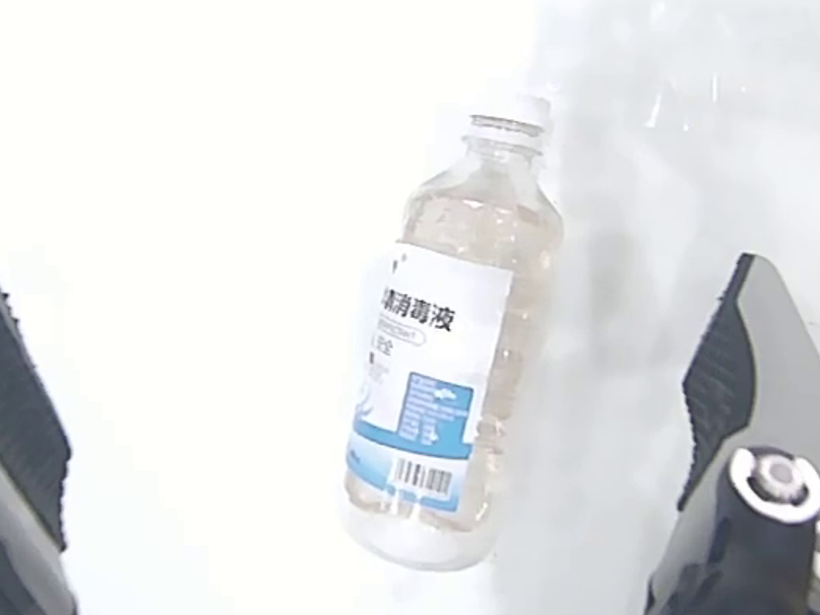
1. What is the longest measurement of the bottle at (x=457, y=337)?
177 mm
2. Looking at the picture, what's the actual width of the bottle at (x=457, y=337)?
60 mm
